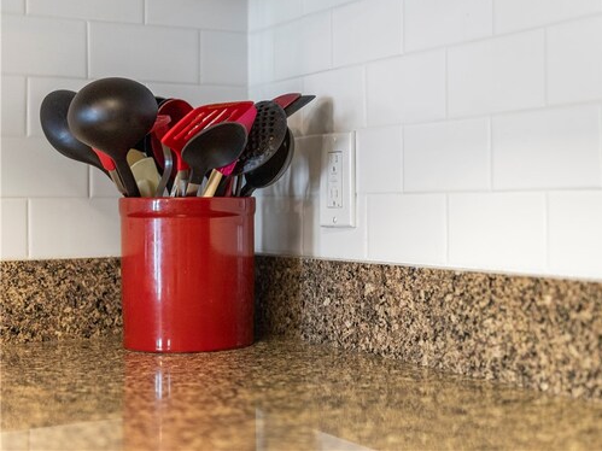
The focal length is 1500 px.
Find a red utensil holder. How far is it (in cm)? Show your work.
Position in the image: (187, 273)
Edge pixels: (187, 198), (187, 351)
Size in the image = 351 - 198 = 153 px
True size ≈ 17.9 cm
Depth = focal length × true size / size in the image = 1500 × 17.9 / 153 = 175.5 cm
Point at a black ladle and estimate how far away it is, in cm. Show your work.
Position in the image: (114, 121)
Edge pixels: (104, 78), (133, 195)
Size in the image = √((133 - 104)² + (195 - 78)²) = 121 px
True size ≈ 13.6 cm
Depth = focal length × true size / size in the image = 1500 × 13.6 / 121 = 168.6 cm
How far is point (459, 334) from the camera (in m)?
1.59
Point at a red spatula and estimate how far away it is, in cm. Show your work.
Position in the image: (205, 122)
Edge pixels: (168, 146), (251, 103)
Size in the image = √((251 - 168)² + (146 - 103)²) = 93 px
True size ≈ 10.9 cm
Depth = focal length × true size / size in the image = 1500 × 10.9 / 93 = 175.8 cm
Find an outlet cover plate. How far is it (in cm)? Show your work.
Position in the image: (338, 181)
Edge pixels: (337, 227), (339, 133)
Size in the image = √((339 - 337)² + (227 - 133)²) = 94 px
True size ≈ 11.3 cm
Depth = focal length × true size / size in the image = 1500 × 11.3 / 94 = 180.3 cm
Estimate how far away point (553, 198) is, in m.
1.50
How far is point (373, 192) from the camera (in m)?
1.74
